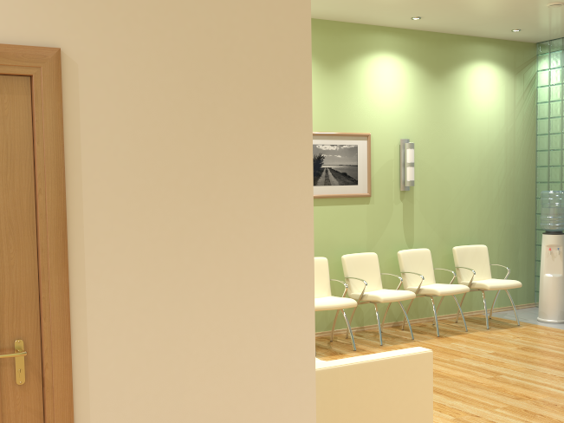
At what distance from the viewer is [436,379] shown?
20.9 feet

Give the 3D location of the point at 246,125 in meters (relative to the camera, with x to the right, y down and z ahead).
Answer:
(-0.14, -0.34, 3.02)

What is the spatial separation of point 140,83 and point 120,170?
0.32 metres

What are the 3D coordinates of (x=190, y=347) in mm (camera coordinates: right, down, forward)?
(-351, 518, 2909)

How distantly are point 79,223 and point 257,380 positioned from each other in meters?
0.97

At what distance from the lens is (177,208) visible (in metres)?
2.87

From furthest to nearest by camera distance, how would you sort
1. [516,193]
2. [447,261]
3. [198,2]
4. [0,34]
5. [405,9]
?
[516,193], [447,261], [405,9], [198,2], [0,34]

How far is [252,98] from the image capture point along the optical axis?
3.03m

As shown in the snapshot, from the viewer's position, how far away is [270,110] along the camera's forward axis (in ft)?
10.1

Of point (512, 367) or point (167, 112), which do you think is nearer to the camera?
point (167, 112)

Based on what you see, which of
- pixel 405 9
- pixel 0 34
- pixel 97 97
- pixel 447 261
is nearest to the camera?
pixel 0 34

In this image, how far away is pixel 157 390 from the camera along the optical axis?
112 inches

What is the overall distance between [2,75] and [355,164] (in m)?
6.11

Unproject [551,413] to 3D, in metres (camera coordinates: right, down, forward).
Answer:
(1.89, 1.42, 5.40)

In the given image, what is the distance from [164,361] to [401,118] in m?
6.35

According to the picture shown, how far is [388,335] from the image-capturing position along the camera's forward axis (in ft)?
26.9

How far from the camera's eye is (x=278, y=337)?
3.12m

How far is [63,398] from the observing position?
2.64 meters

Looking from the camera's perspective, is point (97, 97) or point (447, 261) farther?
point (447, 261)

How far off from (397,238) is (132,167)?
246 inches

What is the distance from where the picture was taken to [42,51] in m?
2.58

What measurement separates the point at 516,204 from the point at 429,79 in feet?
6.80

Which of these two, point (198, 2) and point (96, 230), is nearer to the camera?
point (96, 230)
